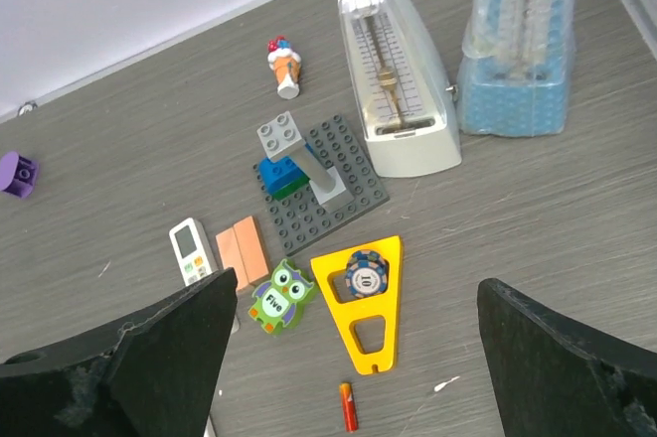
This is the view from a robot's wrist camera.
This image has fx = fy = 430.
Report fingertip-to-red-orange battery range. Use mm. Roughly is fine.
Roughly 290 mm.
